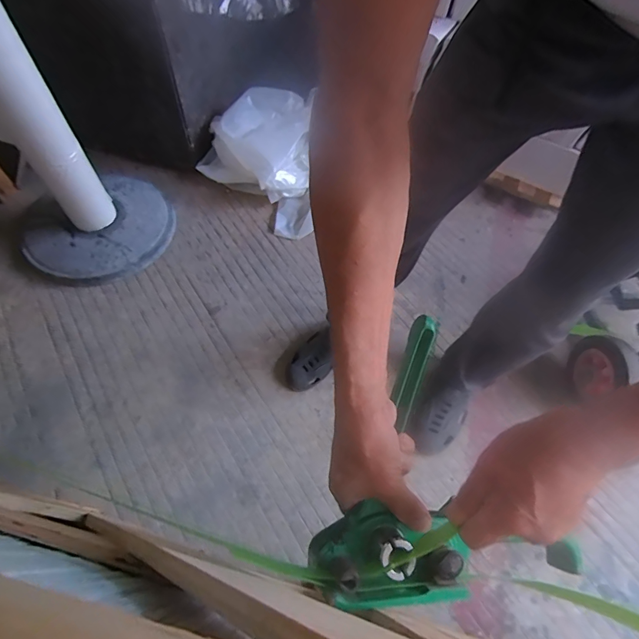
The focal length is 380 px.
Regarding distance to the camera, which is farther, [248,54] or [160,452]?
[248,54]

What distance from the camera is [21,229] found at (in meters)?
1.222

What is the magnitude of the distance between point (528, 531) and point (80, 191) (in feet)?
3.858

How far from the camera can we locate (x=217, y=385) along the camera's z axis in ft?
3.053

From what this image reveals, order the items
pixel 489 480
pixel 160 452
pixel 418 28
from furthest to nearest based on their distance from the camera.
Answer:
1. pixel 160 452
2. pixel 489 480
3. pixel 418 28

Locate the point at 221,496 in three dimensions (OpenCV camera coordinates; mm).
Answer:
(-205, 371, 805)

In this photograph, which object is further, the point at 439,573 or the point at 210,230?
the point at 210,230

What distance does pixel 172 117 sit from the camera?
1.226 m

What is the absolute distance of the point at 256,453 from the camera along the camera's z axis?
0.862 m

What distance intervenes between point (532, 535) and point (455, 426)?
673 millimetres

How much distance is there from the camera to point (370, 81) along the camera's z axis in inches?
10.78

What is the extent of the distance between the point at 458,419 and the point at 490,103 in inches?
27.51

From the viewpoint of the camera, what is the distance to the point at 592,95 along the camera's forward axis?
39.9cm

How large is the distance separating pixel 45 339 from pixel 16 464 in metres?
0.321

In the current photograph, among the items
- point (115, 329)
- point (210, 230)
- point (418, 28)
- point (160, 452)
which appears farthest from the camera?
point (210, 230)

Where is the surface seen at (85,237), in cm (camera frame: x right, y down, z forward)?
(-67.1, -23.6, 110.1)

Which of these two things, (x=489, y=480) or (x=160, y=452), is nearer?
(x=489, y=480)

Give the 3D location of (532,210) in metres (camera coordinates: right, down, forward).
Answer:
(0.730, -0.374, 1.314)

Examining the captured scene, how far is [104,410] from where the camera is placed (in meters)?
0.899

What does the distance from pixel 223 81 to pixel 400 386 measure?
1.403 meters

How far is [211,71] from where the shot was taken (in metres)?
1.272

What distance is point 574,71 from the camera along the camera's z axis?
395 millimetres

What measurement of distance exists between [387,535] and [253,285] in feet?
2.798
